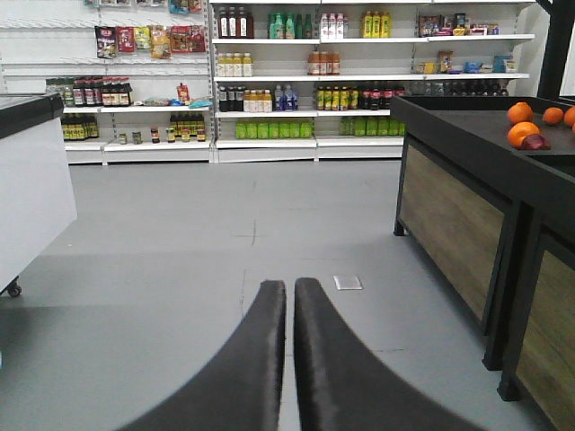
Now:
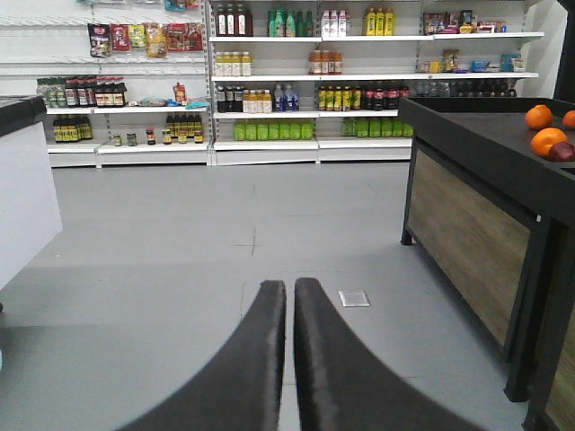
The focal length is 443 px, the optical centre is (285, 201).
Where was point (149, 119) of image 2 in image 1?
[153, 118]
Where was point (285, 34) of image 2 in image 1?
[284, 36]
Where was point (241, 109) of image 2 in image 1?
[242, 109]
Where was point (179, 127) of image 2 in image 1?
[182, 125]
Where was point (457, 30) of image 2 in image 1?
[451, 33]
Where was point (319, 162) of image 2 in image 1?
[317, 159]
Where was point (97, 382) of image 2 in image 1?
[111, 355]
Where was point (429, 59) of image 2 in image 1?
[424, 60]
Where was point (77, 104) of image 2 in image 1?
[84, 104]
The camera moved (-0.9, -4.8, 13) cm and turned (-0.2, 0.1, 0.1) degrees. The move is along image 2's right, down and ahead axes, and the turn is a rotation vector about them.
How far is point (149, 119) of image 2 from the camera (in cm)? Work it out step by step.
In image 1: (153, 118)
Lens distortion: small
Without the rotation = (153, 118) rotated by (0.2, -0.1, -0.1) degrees = (152, 117)
Disparity in x = 152 - 149 = 3 px, too small to triangulate
Estimated depth ≈ 391.4 cm
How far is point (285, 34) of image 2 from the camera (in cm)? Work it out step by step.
In image 1: (284, 36)
Lens distortion: small
Without the rotation = (284, 36) rotated by (0.2, -0.1, -0.1) degrees = (283, 34)
Disparity in x = 283 - 285 = -2 px, too small to triangulate
Estimated depth ≈ 356.9 cm
